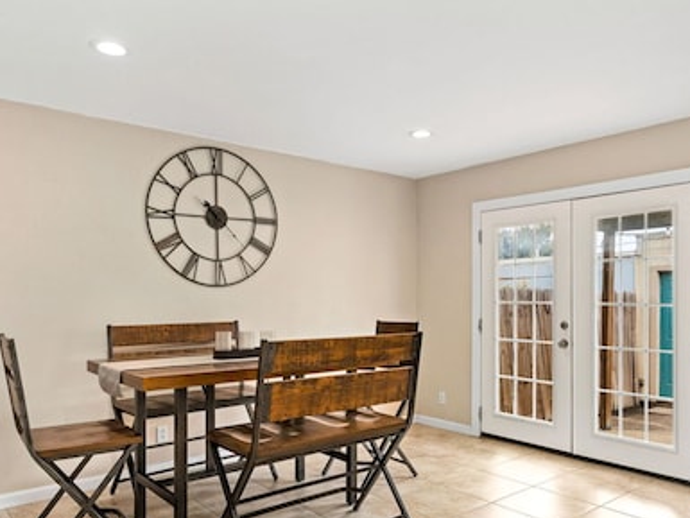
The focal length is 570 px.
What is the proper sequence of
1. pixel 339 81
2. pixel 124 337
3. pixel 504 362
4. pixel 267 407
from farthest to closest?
pixel 504 362 → pixel 124 337 → pixel 339 81 → pixel 267 407

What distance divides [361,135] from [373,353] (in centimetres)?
197

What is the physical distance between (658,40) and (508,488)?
2.51 m

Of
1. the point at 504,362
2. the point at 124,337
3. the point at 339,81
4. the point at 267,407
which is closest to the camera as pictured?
the point at 267,407

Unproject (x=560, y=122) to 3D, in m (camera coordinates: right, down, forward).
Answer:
(1.36, -0.85, 3.62)

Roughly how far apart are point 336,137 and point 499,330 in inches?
79.5

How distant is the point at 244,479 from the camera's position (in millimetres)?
2239

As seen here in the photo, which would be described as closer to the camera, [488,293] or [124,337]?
[124,337]

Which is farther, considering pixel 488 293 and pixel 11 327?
pixel 488 293

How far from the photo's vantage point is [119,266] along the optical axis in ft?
12.1

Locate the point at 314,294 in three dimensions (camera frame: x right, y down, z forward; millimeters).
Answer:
(-237, 296, 4625)

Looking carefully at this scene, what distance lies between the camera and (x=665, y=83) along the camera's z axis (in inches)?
116

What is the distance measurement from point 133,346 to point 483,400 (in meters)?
2.75

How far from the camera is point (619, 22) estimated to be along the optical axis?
2322 mm

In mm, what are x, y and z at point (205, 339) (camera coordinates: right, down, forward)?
(-916, 539, 3817)

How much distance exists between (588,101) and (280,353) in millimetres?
2290

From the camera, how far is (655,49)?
2.55 m

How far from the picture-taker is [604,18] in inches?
90.4

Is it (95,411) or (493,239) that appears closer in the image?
(95,411)

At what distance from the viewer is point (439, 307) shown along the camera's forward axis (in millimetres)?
5114

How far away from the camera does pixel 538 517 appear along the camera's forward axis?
9.52ft

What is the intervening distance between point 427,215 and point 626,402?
7.75ft

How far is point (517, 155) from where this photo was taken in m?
4.44
